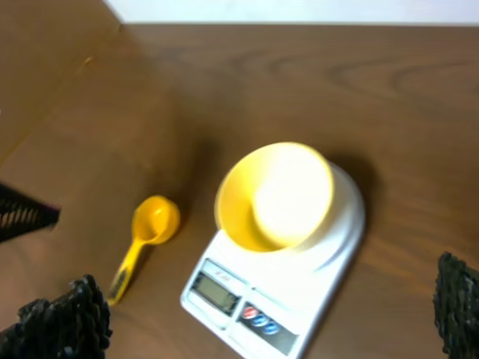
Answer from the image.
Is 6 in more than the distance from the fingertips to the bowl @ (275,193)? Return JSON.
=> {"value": false}
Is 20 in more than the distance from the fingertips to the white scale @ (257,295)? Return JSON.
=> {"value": true}
